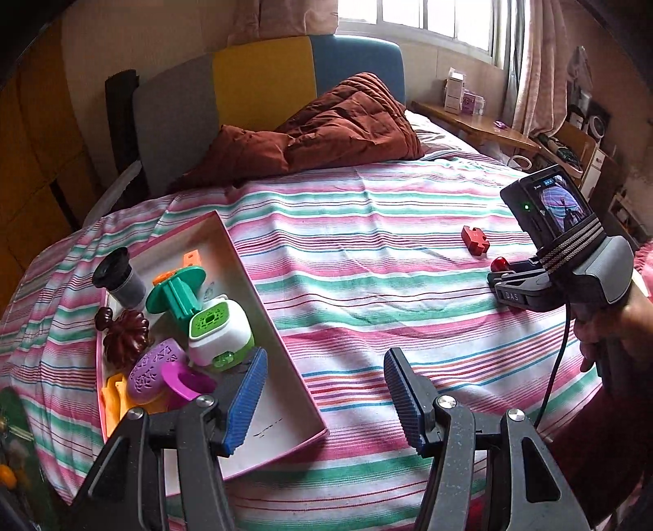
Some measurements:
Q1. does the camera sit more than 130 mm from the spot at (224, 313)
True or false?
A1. True

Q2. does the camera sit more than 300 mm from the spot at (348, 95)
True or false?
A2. True

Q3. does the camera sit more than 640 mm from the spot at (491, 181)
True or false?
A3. False

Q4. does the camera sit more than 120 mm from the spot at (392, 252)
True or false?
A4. True

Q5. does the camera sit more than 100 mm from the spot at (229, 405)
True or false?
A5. False

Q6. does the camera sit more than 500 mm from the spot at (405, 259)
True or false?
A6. False

